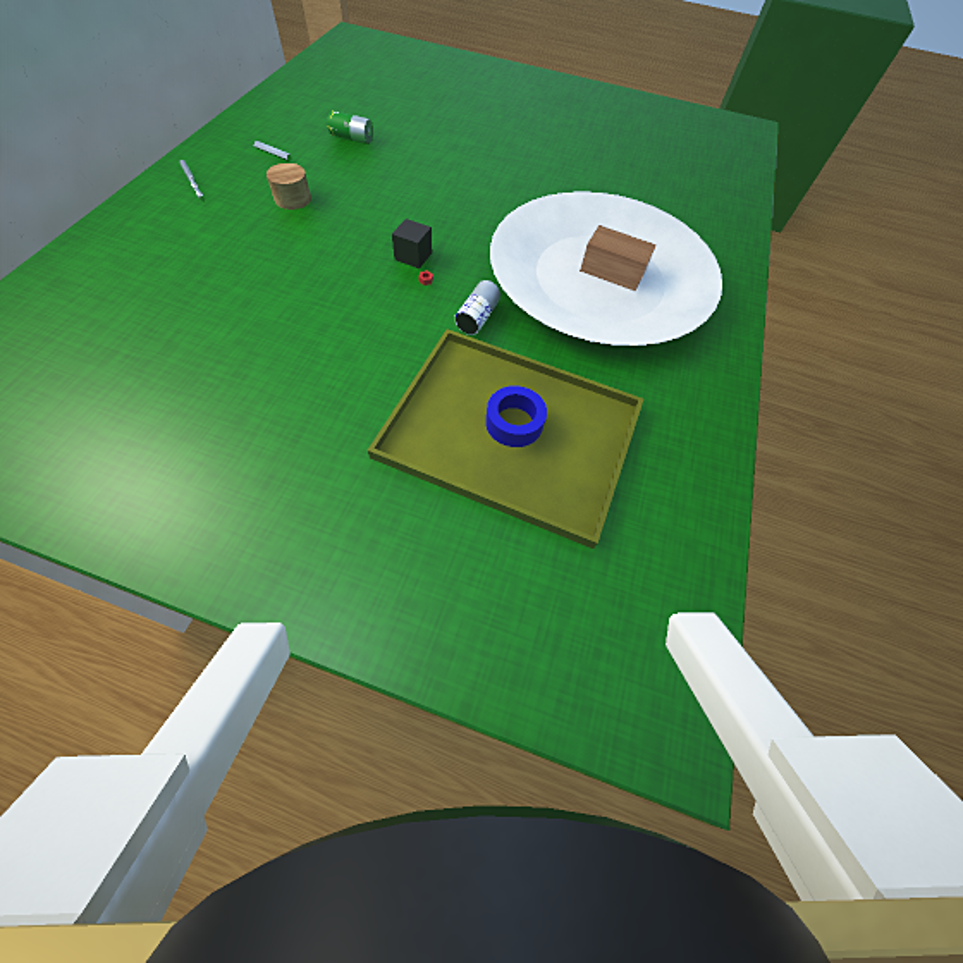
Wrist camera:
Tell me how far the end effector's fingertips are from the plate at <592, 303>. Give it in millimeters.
around 430 millimeters
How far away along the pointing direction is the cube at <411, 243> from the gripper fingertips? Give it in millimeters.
around 418 millimeters
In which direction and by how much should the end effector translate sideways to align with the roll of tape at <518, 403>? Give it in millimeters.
38 millimeters to the right
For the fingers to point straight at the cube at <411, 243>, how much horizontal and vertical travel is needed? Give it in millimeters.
61 millimeters to the left, 150 millimeters up
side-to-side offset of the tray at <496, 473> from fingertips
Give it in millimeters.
17 millimeters to the right
